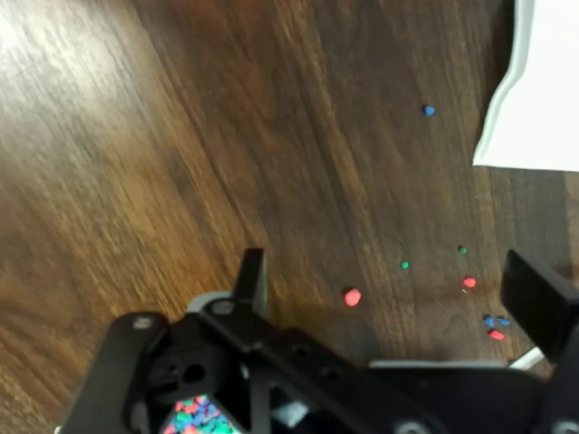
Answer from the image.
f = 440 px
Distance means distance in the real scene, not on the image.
Prompt: Kindly provide the distance between the point at (x=290, y=138) and the point at (x=426, y=113).
Response: approx. 0.074 m

Prompt: Give me the range from the camera to the point at (x=178, y=326).
Response: approx. 0.115 m

Prompt: Compute the depth of the point at (x=426, y=113) in camera coordinates.
Response: approx. 0.232 m

Prompt: How distant is the point at (x=412, y=346) from the point at (x=22, y=20)?
Response: approx. 0.277 m

Prompt: Can you estimate how far the point at (x=535, y=166) is from the point at (x=178, y=326)?
Response: approx. 0.230 m

Prompt: What's the distance to the point at (x=290, y=138) from the camera position?
Response: approx. 0.226 m

